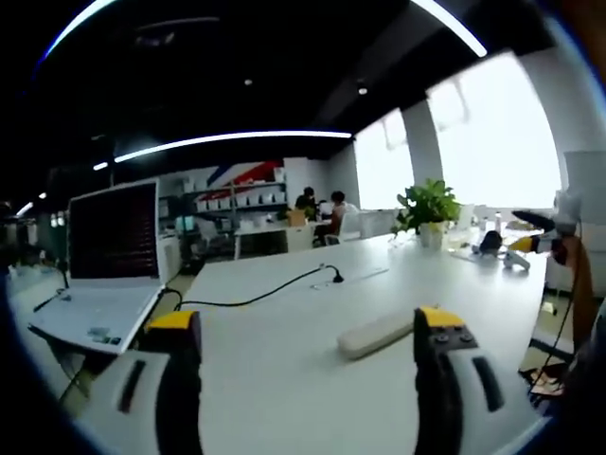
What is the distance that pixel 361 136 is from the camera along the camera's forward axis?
13.244 feet

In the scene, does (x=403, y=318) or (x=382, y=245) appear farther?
(x=382, y=245)

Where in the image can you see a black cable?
(256, 297)

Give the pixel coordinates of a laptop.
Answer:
(104, 261)

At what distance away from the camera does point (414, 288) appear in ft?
1.619

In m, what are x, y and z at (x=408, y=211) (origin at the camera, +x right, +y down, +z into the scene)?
(0.554, -0.071, 0.995)

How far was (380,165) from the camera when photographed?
3626 mm

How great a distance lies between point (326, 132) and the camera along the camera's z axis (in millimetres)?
3864

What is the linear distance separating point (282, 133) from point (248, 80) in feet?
6.231

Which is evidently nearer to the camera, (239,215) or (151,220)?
(151,220)

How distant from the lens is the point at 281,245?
132.18 inches

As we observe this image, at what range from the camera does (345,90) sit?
97.45 inches

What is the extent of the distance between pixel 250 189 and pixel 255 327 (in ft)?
16.049

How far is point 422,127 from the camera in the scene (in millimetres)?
2380

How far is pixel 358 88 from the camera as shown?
7.385 feet

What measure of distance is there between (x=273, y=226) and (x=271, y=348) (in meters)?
2.890

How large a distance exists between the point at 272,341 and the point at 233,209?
4778 mm

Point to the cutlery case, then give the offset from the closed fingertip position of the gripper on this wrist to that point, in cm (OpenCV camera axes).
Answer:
(376, 334), offset (12.3, 14.3, 17.3)

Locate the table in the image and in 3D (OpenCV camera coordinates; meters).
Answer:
(284,314), at (-0.060, 0.224, 0.459)

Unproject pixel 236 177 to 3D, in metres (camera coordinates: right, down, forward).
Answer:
(-1.927, -1.254, 4.945)

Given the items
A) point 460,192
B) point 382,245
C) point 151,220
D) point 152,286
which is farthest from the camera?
point 460,192
